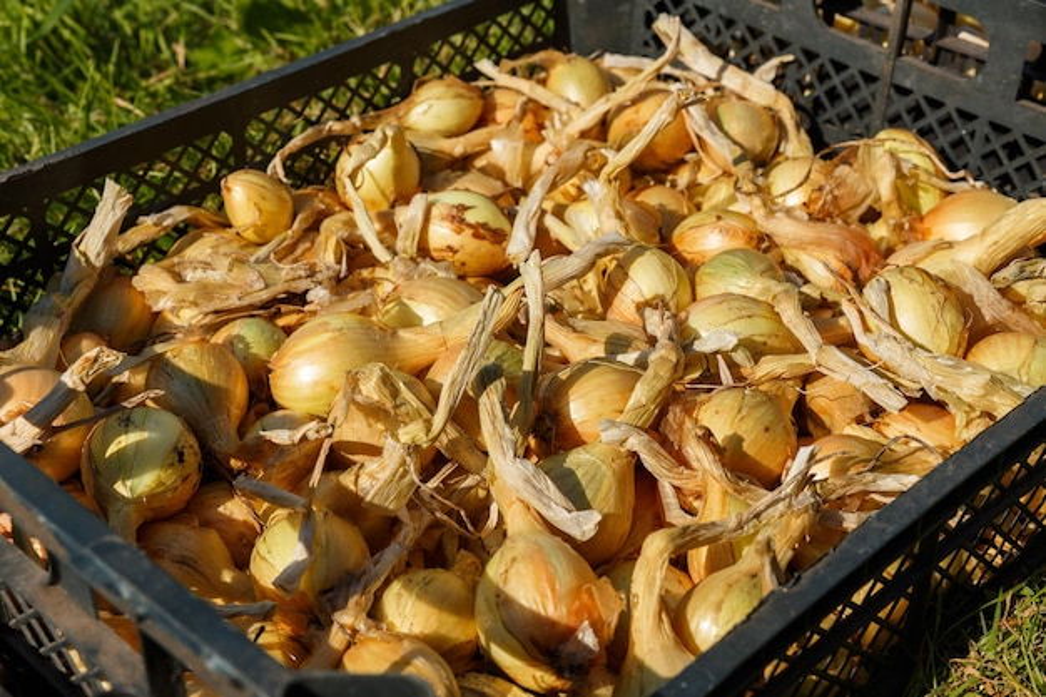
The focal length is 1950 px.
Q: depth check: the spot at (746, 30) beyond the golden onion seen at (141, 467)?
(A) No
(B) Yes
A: B
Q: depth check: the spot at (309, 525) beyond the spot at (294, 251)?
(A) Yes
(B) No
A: B
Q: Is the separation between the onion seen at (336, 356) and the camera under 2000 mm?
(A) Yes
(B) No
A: A
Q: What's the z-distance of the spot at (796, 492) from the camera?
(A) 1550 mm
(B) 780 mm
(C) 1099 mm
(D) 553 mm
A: B
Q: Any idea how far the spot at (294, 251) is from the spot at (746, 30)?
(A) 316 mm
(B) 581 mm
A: A
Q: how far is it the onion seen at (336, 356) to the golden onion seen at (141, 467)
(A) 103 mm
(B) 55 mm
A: A
